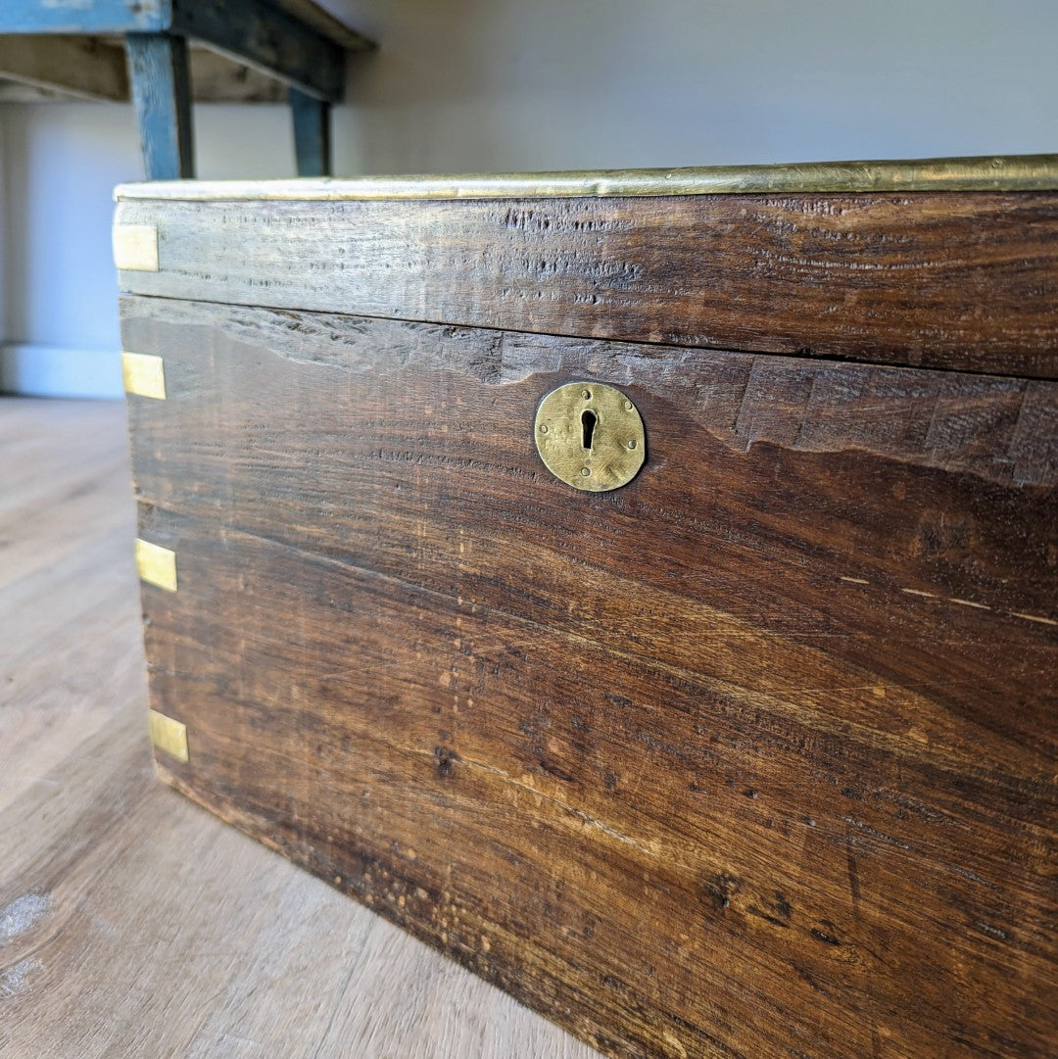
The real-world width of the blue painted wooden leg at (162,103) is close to 1.9 in.
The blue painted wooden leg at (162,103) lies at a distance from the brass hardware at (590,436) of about 27.8 in.
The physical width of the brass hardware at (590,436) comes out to 2.1 in.
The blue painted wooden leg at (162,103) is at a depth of 43.8 in.
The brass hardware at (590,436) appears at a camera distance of 24.0 in.
